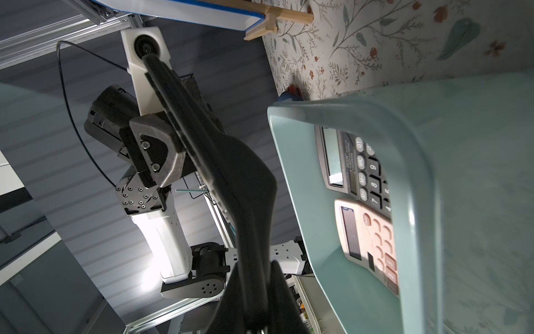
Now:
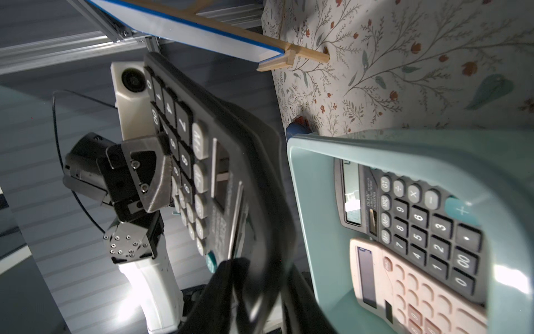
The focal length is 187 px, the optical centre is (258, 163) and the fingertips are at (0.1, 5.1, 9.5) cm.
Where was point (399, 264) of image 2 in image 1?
[376, 218]
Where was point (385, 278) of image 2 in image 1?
[366, 232]
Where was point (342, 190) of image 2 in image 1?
[324, 154]
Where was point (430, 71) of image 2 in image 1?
[405, 21]
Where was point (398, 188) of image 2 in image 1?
[368, 146]
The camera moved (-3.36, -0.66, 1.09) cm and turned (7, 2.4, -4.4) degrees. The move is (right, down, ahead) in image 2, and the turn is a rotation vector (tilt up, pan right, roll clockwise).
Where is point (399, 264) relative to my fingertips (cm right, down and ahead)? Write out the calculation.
Same point in image 1: (376, 218)
Lens distortion: small
With the camera's turn undone = (376, 218) rotated by (-7, -2.4, 4.4) degrees = (365, 251)
Shift in x = 365 - 399 = -34 px
Pixels from centre = 365 - 258 = 107 px
Depth = (focal length * move right - pixels from centre * move ahead) / shift = (187 * (-3.36) - 107 * 1.09) / (-34) = (-628.32 - 116.63) / (-34) = -744.95 / (-34) = 21.9 cm
Right of the camera: about 16.5 cm
Down from the camera: about 11.0 cm
From the fingertips = (right, down, depth) - fingertips = (16.5, 11.0, 21.9) - (0.1, 5.1, 9.5) = (16.4, 5.9, 12.4) cm
Between the fingers? no
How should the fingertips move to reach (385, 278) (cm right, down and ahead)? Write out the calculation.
Same point in image 1: (366, 232)
Lens distortion: small
With the camera's turn undone = (366, 232) rotated by (-7, -2.4, 4.4) degrees = (355, 266)
Shift in x = 355 - 385 = -30 px
Pixels from centre = 355 - 258 = 97 px
Depth = (focal length * move right - pixels from centre * move ahead) / shift = (187 * (-3.36) - 97 * 1.09) / (-30) = (-628.32 - 105.73) / (-30) = -734.05 / (-30) = 24.5 cm
Right of the camera: about 16.7 cm
Down from the camera: about 14.0 cm
From the fingertips = (right, down, depth) - fingertips = (16.7, 14.0, 24.5) - (0.1, 5.1, 9.5) = (16.6, 8.9, 15.0) cm
Between the fingers? no
